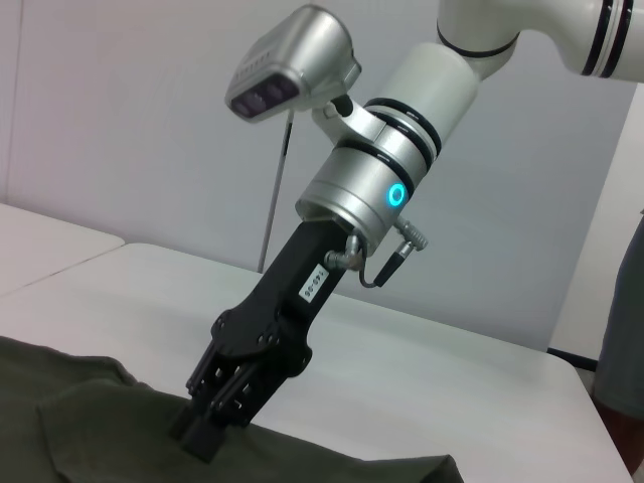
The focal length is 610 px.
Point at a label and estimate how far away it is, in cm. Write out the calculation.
Position in the image: (309, 291)
Edge pixels: (304, 298), (323, 269)
Apparent size = √((323 - 304)² + (298 - 269)²) = 35 px
True size ≈ 2.1 cm
Distance = focal length × true size / apparent size = 610 × 2.1 / 35 = 36.6 cm
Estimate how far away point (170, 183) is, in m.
0.814
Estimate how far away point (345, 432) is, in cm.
48.1
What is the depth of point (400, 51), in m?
0.722
